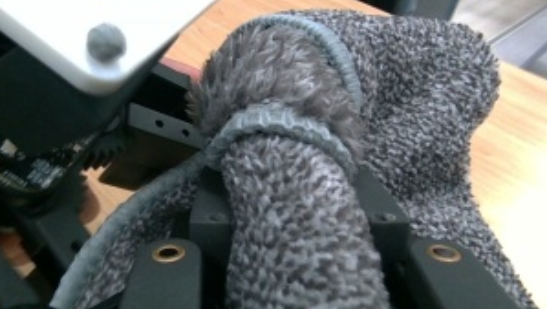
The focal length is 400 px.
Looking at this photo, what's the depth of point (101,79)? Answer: Estimated at 2.2 inches.
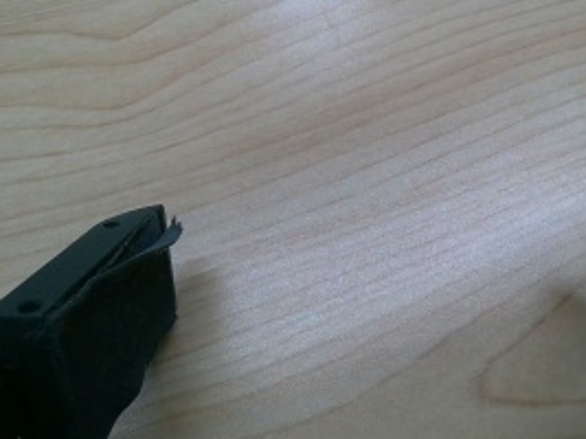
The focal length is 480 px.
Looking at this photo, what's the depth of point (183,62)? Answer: Estimated at 5.3 inches.
